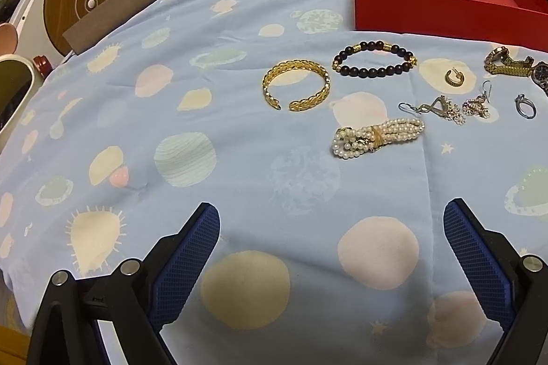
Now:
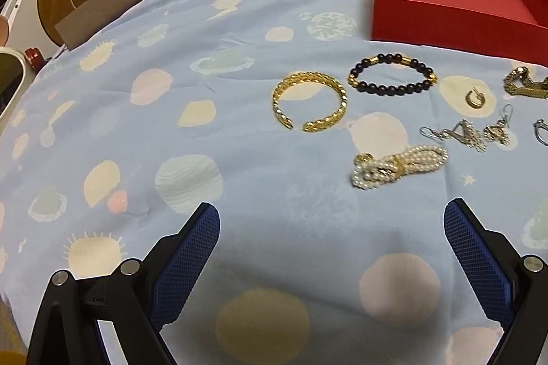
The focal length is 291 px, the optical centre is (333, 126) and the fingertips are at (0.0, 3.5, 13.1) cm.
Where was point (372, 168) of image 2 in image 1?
[351, 137]
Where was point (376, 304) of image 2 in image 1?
[355, 265]
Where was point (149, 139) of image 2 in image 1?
[151, 125]
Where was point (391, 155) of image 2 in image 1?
[369, 126]
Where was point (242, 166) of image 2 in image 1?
[234, 142]
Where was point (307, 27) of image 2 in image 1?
[297, 23]
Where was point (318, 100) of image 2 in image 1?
[304, 83]
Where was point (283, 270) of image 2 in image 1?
[267, 233]
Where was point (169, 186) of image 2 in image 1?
[167, 160]
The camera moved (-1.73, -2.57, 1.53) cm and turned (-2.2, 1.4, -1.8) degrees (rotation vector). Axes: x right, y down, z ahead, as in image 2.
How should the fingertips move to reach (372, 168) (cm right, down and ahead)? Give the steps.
In image 1: (351, 137)
Lens distortion: small
Corrected for the turn = (351, 137) rotated by (2.2, -1.4, 1.8) degrees = (344, 126)
Shift in y = 126 - 168 = -42 px
Pixels from centre = 126 - 126 = 0 px
Depth = (focal length × move down - pixels from centre × move ahead) / shift = (291 × (-2.57) - 0 × 1.53) / (-42) = (-747.87 - 0) / (-42) = -747.87 / (-42) = 17.8 cm
Right of the camera = (x - centre x) × depth / focal length = (372 - 333) × 17.8 / 291 = 2.4 cm
Down from the camera = (y - centre y) × depth / focal length = (168 - 126) × 17.8 / 291 = 2.6 cm
From the fingertips = (right, down, depth) - fingertips = (2.4, 2.6, 17.8) - (0.0, 3.5, 13.1) = (2.4, -0.9, 4.7) cm
If I closed now, would that point be between the fingertips? no
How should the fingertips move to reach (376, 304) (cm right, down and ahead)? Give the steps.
In image 1: (355, 265)
Lens distortion: too large to triangulate
Depth ≈ 13.8 cm
Right of the camera ≈ 2.3 cm
Down from the camera ≈ 9.9 cm
From the fingertips = (right, down, depth) - fingertips = (2.3, 9.9, 13.8) - (0.0, 3.5, 13.1) = (2.3, 6.4, 0.7) cm
If I closed now, would that point be between the fingertips? no
